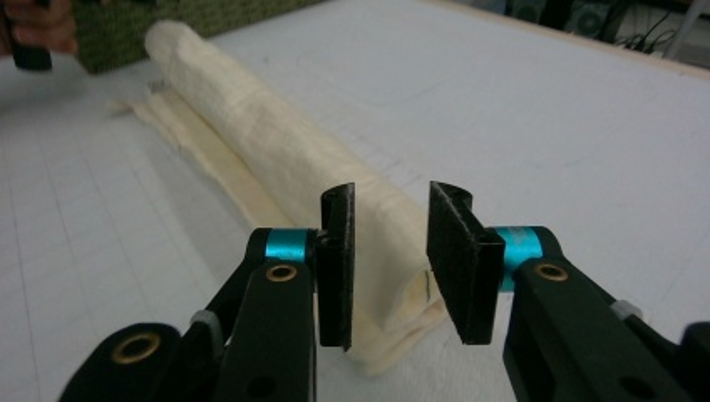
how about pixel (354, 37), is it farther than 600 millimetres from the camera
No.
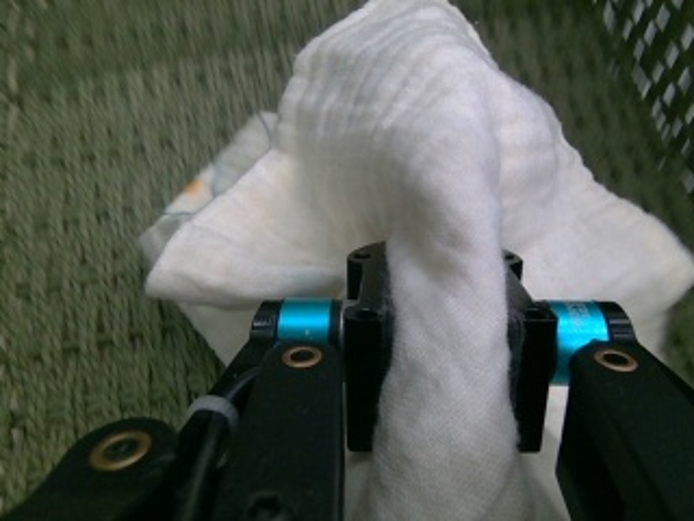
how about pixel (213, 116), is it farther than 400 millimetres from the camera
No.
